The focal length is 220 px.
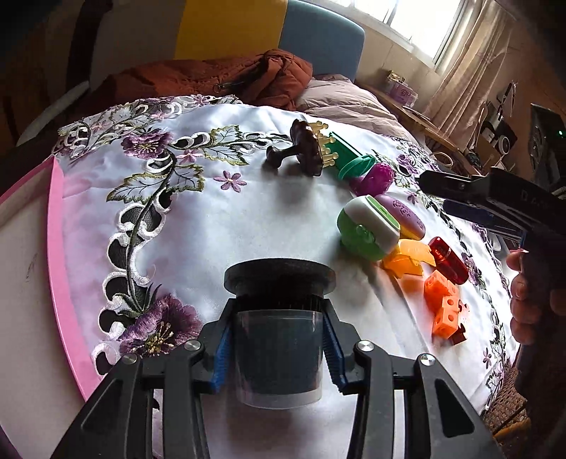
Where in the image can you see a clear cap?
(279, 317)

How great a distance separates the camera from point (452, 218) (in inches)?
11.95

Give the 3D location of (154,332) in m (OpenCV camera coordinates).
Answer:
(-0.074, 0.052, 0.108)

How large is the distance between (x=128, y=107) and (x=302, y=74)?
50.5cm

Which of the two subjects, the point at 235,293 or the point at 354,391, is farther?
the point at 235,293

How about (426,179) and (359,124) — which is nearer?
(426,179)

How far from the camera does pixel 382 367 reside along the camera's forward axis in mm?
63

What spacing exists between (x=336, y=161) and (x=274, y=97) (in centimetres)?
36.1

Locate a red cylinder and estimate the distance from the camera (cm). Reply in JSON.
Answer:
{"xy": [447, 259], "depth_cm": 20.1}

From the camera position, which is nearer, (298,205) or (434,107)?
(298,205)

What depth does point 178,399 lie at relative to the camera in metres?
0.049

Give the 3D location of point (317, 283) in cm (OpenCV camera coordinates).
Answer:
(1.8, 1.7, 9.8)

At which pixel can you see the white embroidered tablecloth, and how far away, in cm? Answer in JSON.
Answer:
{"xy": [219, 225], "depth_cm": 15.9}

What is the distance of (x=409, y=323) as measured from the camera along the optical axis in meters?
0.156

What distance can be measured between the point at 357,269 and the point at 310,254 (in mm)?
44

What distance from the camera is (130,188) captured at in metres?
0.158

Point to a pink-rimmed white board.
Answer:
(32,282)

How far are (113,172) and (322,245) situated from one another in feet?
0.695

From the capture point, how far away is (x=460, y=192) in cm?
10.5

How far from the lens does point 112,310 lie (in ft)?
0.343

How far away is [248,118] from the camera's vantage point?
0.275 metres
